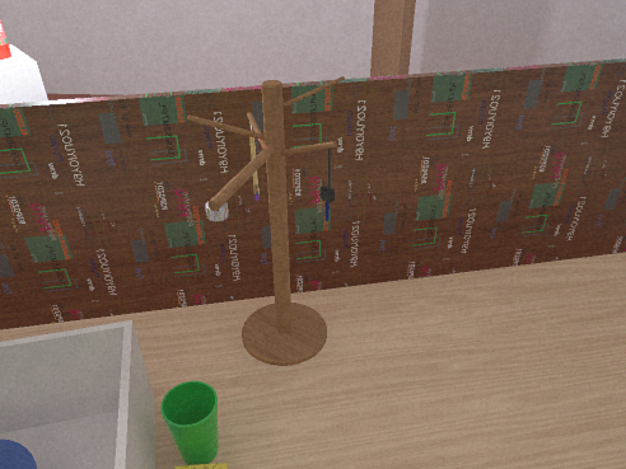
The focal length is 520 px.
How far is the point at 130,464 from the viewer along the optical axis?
551mm

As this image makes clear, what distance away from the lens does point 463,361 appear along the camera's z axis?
0.87m

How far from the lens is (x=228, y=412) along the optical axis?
781 mm

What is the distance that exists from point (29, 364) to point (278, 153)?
443mm

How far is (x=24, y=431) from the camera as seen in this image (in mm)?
749

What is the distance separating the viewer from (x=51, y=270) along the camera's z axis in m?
1.05

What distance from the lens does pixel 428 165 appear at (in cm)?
108.7

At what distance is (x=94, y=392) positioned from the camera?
0.75 meters

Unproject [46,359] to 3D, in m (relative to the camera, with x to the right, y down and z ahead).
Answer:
(-0.363, 0.170, 0.693)

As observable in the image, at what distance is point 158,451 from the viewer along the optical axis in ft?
2.38

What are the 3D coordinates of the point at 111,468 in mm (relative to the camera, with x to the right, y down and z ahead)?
(-278, 323, 701)

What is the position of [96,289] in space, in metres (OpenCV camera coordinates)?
(-0.466, 0.117, 1.101)

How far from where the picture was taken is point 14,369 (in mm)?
689
